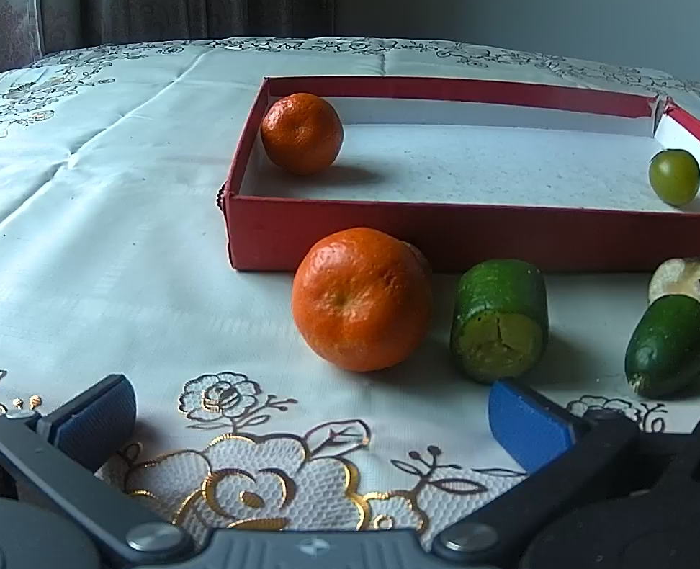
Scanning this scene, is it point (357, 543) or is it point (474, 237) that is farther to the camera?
point (474, 237)

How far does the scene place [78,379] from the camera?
16.2 cm

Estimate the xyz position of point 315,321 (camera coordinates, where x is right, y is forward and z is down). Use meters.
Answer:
(-0.010, 0.164, 0.011)

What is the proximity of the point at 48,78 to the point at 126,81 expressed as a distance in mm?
125

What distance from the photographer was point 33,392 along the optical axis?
154mm

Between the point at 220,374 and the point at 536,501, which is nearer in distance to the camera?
the point at 536,501

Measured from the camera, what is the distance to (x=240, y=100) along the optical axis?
0.413m

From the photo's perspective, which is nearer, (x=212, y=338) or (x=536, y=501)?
(x=536, y=501)

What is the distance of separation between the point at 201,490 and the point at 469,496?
0.072 meters

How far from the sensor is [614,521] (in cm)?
6.1

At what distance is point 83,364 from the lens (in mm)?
168

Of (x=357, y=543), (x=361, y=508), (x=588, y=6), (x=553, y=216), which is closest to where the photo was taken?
(x=357, y=543)

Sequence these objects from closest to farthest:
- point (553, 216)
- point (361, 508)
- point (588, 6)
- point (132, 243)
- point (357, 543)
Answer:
1. point (357, 543)
2. point (361, 508)
3. point (553, 216)
4. point (132, 243)
5. point (588, 6)

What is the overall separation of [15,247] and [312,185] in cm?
15.8

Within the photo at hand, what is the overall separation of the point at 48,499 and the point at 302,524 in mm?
72

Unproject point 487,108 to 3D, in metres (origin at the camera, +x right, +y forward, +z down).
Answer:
(0.101, 0.366, -0.126)

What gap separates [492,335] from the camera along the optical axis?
6.32 inches

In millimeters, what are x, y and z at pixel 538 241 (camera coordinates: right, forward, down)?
(77, 211, -17)

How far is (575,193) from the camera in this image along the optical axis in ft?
0.965

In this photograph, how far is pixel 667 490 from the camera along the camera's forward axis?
0.066 metres

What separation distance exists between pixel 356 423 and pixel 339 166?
18.2 cm

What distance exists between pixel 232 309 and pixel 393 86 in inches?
9.01

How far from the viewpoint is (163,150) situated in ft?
1.065
